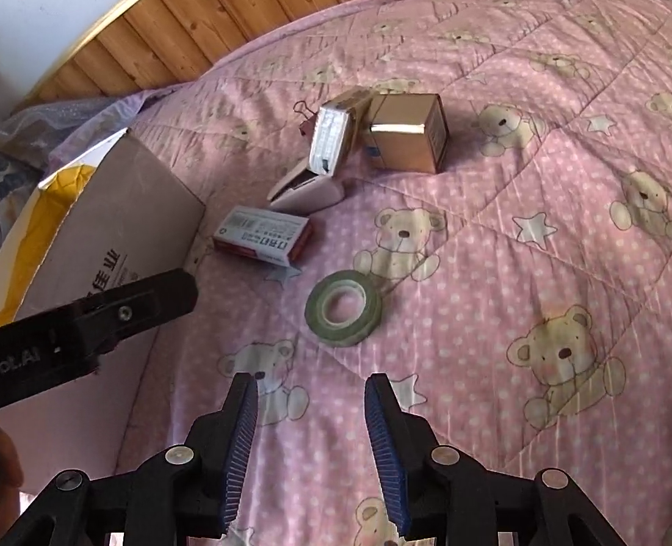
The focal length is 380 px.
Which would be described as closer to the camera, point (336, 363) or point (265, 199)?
point (336, 363)

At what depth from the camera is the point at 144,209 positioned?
11.38 inches

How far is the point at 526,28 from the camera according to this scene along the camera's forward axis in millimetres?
326

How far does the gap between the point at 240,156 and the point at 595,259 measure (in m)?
0.35

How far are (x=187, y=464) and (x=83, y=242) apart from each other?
0.765 ft

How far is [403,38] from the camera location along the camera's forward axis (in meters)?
0.40

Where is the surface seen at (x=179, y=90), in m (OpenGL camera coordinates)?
(-0.309, 0.375, -0.651)

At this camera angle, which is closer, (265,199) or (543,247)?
(543,247)

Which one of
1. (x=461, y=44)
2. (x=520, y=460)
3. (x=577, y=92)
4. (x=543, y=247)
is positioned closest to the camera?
(x=520, y=460)

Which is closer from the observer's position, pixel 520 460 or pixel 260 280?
pixel 520 460

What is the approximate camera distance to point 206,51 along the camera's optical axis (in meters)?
0.60

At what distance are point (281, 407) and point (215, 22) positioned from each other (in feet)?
2.15

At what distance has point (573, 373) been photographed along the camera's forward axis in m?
0.16

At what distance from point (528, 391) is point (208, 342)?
0.706ft

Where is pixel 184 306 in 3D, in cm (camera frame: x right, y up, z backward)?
(-6.0, -1.3, -14.1)

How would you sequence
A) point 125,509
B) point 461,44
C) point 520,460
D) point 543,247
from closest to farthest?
point 125,509
point 520,460
point 543,247
point 461,44

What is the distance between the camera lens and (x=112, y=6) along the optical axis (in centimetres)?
49.3

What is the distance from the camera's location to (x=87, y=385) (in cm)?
22.8

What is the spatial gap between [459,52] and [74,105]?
2.631 ft

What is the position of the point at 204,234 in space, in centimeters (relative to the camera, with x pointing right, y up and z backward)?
(-12.3, 3.6, -33.7)

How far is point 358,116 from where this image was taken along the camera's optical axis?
251 millimetres

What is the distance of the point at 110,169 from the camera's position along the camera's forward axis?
0.26 metres

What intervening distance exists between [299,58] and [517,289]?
0.45 m
